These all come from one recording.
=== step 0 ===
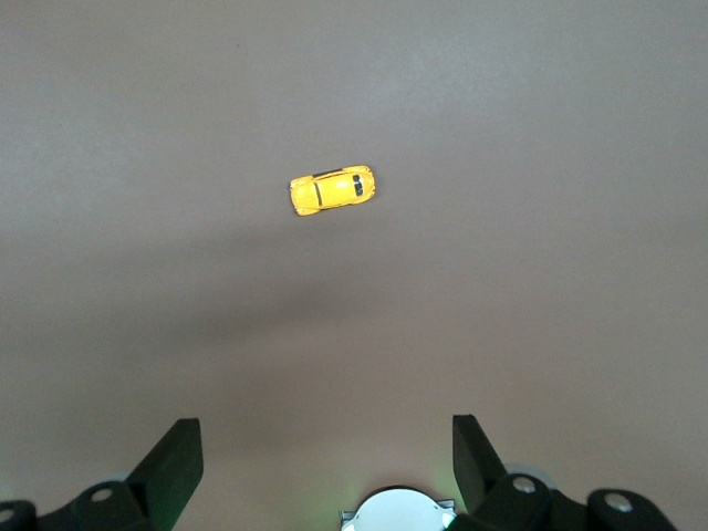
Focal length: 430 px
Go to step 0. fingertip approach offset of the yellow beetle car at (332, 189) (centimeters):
36
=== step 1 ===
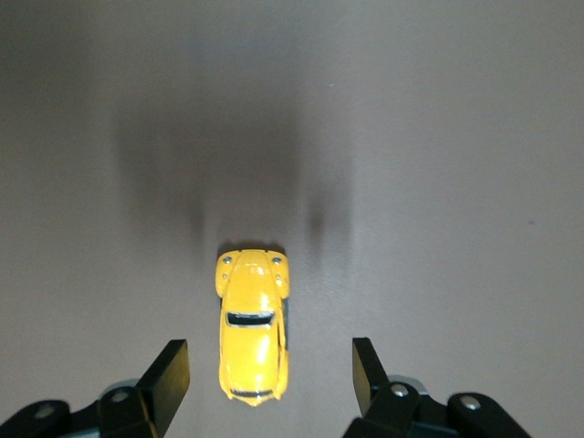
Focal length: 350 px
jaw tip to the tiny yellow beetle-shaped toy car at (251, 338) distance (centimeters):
4
